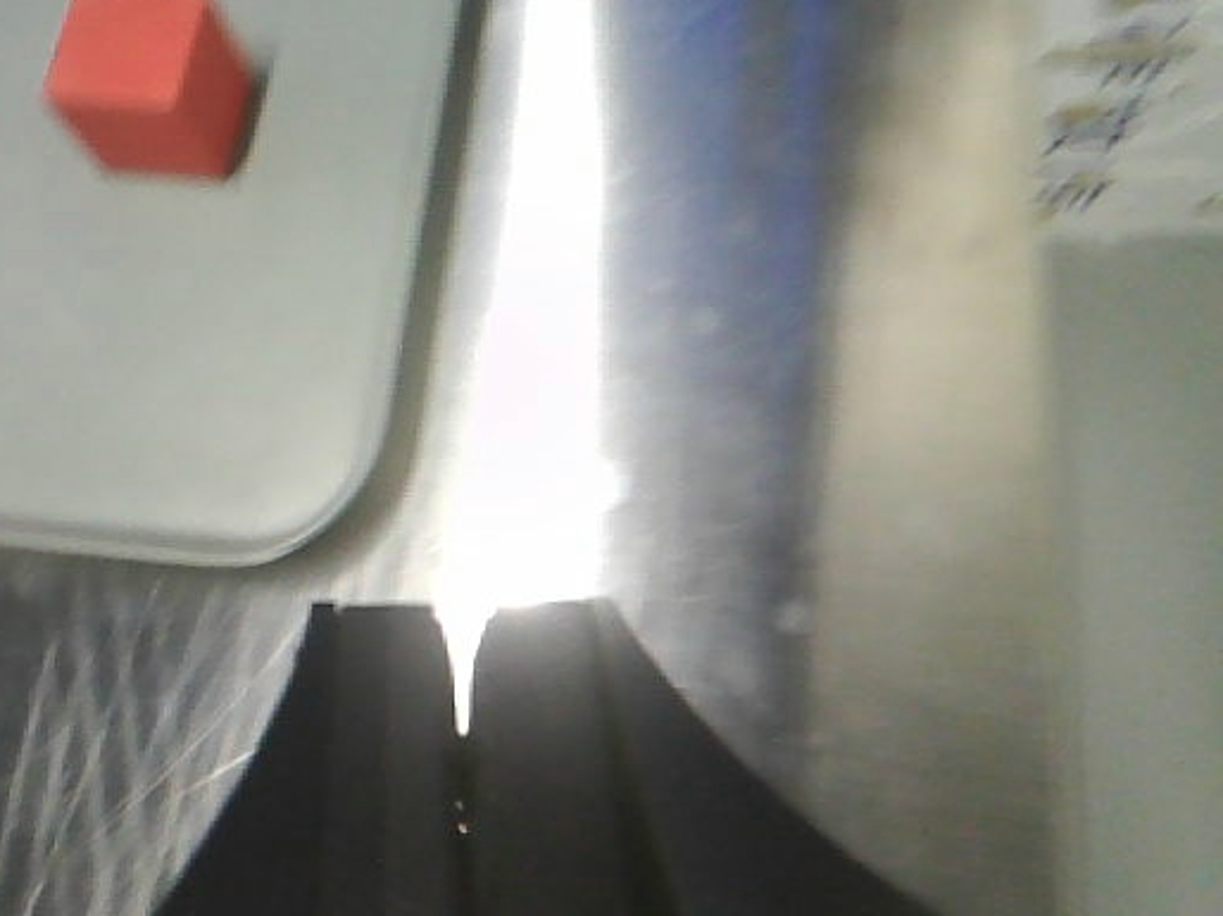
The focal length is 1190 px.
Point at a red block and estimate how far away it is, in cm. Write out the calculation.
Pixel: (153, 79)
Edge pixels: (51, 71), (253, 86)
Span in pixels = √((253 − 51)² + (86 − 71)²) = 203 px
True span ≈ 5.1 cm
Distance from the camera = focal length × true span / span in pixels = 1190 × 5.1 / 203 = 29.9 cm
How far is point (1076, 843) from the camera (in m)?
0.24
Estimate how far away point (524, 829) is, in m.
0.09
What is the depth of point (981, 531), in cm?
24.3
